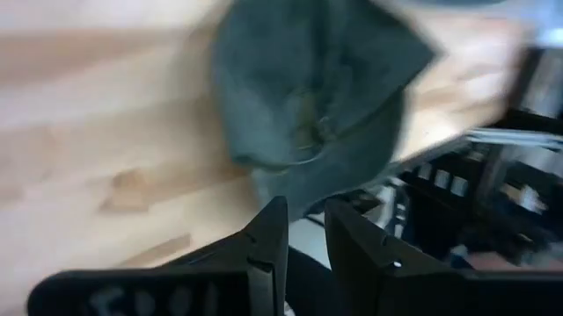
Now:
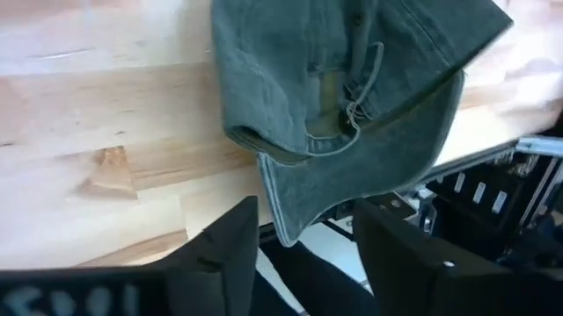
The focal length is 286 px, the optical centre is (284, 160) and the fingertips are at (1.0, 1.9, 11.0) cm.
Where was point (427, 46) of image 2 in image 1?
[376, 74]
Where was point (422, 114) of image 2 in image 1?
[382, 123]
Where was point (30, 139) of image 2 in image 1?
[62, 171]
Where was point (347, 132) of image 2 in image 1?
[320, 142]
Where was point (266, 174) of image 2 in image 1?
[259, 185]
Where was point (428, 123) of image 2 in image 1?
[385, 131]
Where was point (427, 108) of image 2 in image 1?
[382, 120]
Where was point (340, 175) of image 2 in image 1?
[318, 177]
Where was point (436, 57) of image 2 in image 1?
[383, 83]
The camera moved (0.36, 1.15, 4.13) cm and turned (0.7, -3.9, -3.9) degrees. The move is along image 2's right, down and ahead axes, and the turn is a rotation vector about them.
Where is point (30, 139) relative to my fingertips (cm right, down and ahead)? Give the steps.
Same point in image 1: (62, 171)
Lens distortion: small
Without the rotation = (62, 171) rotated by (-0.7, 3.9, 3.9) degrees = (91, 160)
Shift in x = 91 - 30 = 61 px
Pixels from centre = 91 - 284 = -193 px
Depth = (focal length * move right - pixels from centre * move ahead) / shift = (286 * 0.36 - (-193) * 4.13) / 61 = (102.96 - (-797.09)) / 61 = 900.05 / 61 = 14.8 cm
Right of the camera ~ -13.3 cm
Down from the camera ~ -1.1 cm
Offset = (right, down, depth) - fingertips = (-13.3, -1.1, 14.8) - (1.0, 1.9, 11.0) = (-14.3, -3.0, 3.8) cm
Between the fingers? no
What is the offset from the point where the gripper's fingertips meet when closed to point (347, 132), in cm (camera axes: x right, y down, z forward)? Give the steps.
Same point in image 1: (320, 142)
Lens distortion: small, but the shift is too small to rely on once the turn is undone
Depth ~ 24.8 cm
Right of the camera = (x - centre x) * depth / focal length = (347 - 284) * 24.8 / 286 = 5.5 cm
Down from the camera = (y - centre y) * depth / focal length = (132 - 160) * 24.8 / 286 = -2.4 cm
Offset = (right, down, depth) - fingertips = (5.5, -2.4, 24.8) - (1.0, 1.9, 11.0) = (4.5, -4.3, 13.8) cm
Between the fingers? no
